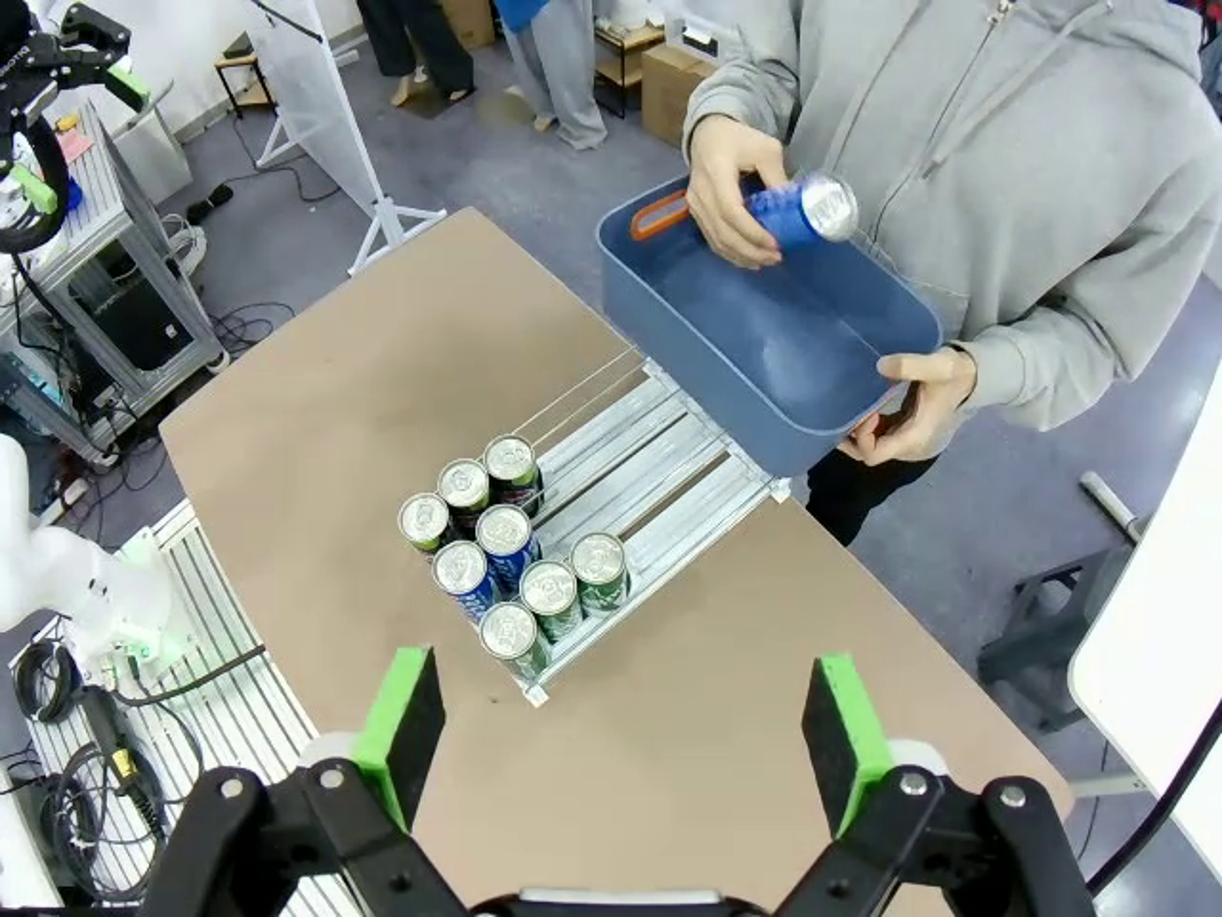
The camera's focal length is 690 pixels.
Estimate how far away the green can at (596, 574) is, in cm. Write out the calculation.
Actual span ≈ 4.7 cm
Edges: (576, 579), (627, 567)
Span in the image = √((627 − 576)² + (579 − 567)²) = 52 px
Depth = focal length × actual span / span in the image = 690 × 4.7 / 52 = 62.4 cm
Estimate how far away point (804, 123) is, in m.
0.615
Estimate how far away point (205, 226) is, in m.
2.278
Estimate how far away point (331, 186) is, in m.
2.308
